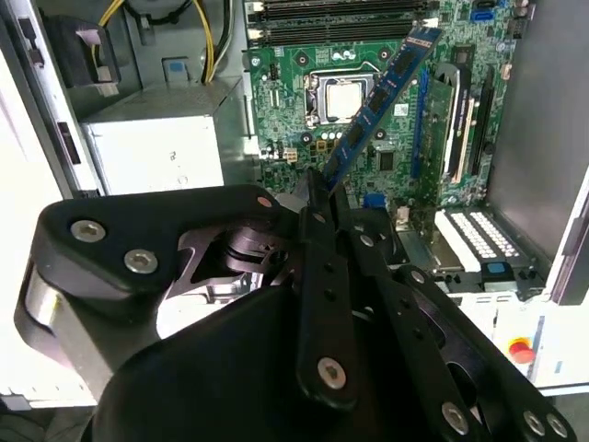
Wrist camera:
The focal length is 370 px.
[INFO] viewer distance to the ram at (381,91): 15 cm.
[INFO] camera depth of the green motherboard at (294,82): 34 cm.
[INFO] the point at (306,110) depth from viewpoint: 35 cm.
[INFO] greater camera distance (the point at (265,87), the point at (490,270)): The point at (265,87).
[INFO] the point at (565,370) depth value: 52 cm.
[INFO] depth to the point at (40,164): 22 cm.
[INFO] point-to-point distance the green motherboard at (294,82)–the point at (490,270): 24 cm.
